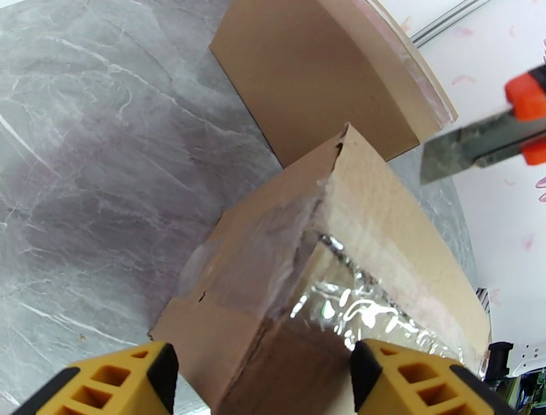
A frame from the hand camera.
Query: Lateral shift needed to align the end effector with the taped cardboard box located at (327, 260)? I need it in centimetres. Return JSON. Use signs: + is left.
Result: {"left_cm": -1.9}
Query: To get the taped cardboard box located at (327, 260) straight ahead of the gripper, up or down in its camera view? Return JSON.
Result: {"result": "up"}
